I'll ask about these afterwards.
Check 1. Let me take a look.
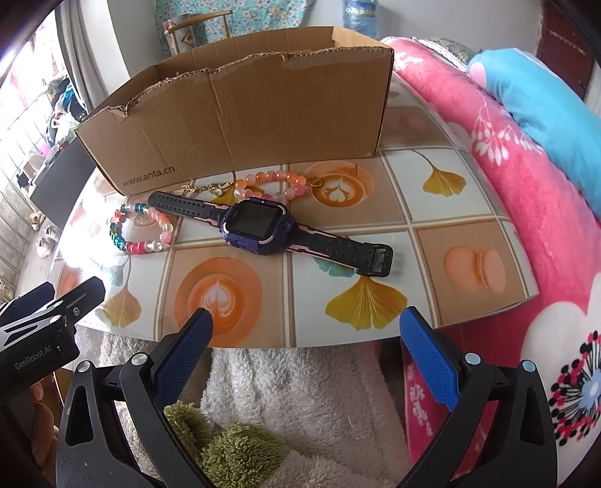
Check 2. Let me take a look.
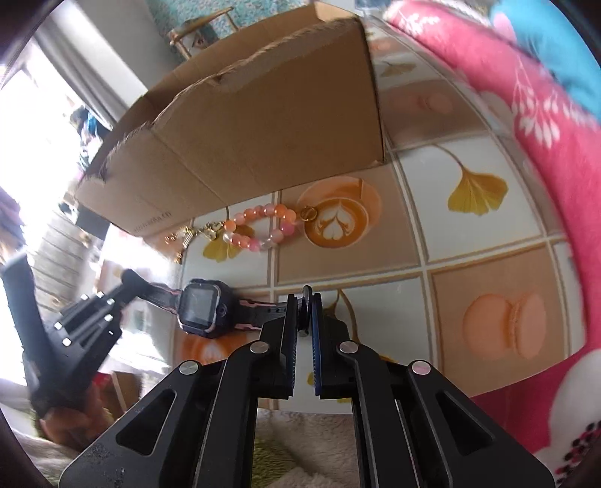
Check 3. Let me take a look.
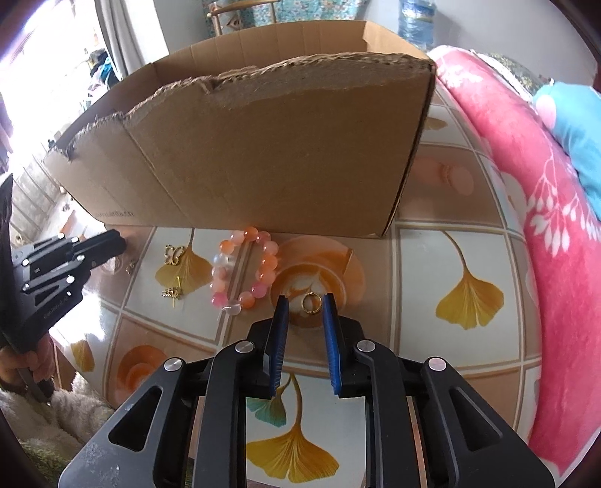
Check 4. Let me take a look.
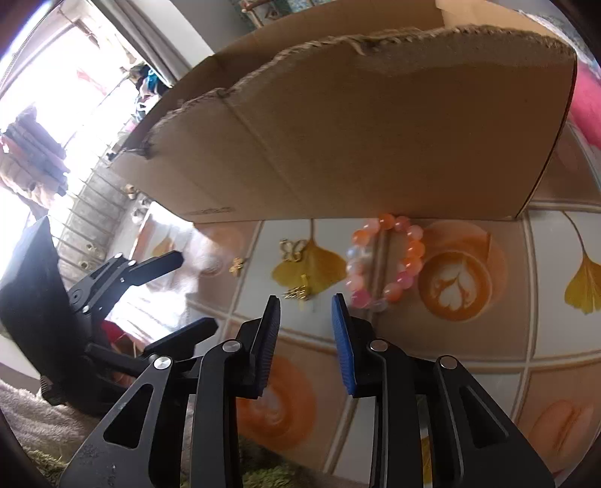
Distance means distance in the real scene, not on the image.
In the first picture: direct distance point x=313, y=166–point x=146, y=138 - 0.167 metres
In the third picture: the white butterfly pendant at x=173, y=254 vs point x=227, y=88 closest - point x=227, y=88
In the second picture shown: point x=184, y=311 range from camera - 0.142 metres
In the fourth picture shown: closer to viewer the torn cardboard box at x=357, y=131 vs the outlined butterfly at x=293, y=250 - the torn cardboard box
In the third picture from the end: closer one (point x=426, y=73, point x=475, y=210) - point x=475, y=210
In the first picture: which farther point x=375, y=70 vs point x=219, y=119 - point x=219, y=119
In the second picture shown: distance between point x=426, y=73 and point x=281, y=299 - 0.278 metres
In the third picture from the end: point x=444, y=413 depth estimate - 0.049 metres
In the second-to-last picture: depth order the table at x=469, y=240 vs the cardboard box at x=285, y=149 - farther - the table
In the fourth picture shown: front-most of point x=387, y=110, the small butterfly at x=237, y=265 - point x=387, y=110
